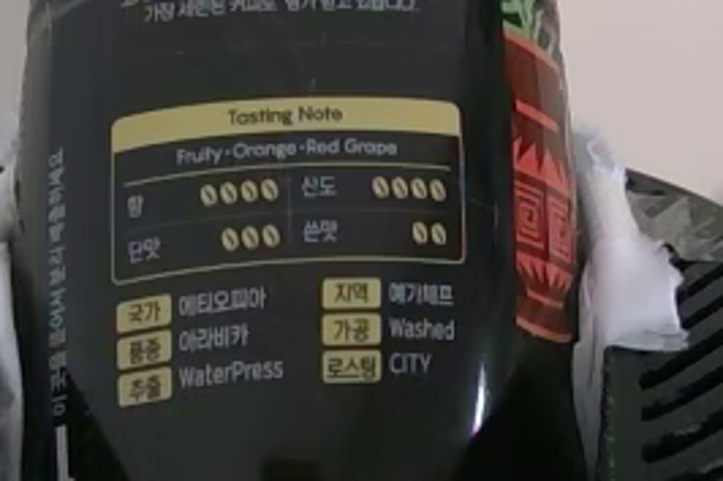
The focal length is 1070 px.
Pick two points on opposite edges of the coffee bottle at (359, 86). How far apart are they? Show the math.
Real size ≈ 5.4 cm
Opposite edges: (23, 86), (563, 86)
Size in pixels = 563 - 23 = 540 px
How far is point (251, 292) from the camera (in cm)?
9.0
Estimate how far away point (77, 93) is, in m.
0.100
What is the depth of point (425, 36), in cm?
9.9
